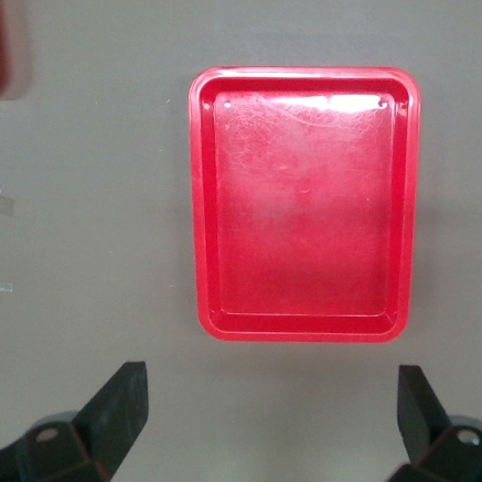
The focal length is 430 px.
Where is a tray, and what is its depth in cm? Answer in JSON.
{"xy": [306, 151], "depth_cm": 52.0}
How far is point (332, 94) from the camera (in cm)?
50.4
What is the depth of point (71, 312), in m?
0.570
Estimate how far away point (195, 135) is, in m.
0.492
